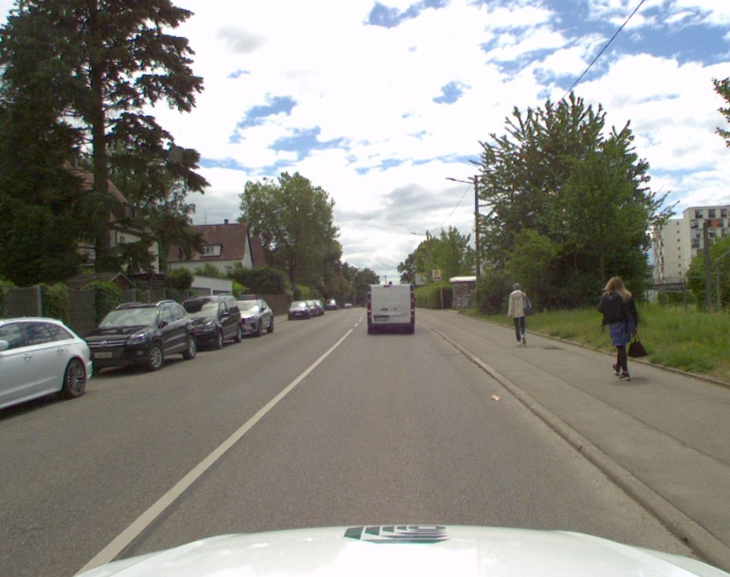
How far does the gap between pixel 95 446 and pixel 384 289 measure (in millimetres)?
17001

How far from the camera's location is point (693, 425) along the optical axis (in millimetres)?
6419

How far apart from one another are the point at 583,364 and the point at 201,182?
25.1 meters

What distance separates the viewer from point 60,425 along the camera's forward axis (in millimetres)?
8290

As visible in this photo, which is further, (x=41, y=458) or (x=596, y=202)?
(x=596, y=202)

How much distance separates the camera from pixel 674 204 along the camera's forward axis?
25.5 m

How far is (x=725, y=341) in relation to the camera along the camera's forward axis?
473 inches

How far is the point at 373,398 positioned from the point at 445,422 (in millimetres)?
1947

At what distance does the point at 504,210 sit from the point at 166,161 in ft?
58.2

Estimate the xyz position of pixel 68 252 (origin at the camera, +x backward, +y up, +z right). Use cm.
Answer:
(-2840, 159, -1327)

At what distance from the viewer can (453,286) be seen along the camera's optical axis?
181 feet

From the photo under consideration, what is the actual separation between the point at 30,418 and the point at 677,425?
8.65 meters

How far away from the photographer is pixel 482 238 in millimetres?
36567

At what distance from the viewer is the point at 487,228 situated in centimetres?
3571

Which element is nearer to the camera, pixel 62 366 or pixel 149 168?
pixel 62 366

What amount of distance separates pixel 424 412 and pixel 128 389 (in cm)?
647

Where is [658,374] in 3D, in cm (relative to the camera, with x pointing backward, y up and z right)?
(-1033, -144, 499)

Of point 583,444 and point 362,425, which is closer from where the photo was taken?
point 583,444

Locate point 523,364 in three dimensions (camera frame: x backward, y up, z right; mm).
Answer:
(-12301, -1502, 3216)

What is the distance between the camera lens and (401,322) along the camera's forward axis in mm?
23204

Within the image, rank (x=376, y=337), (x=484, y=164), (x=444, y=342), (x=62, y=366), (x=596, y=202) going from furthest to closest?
(x=484, y=164)
(x=596, y=202)
(x=376, y=337)
(x=444, y=342)
(x=62, y=366)

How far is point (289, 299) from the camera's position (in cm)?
6829

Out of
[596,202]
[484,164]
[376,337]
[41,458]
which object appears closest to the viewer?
[41,458]
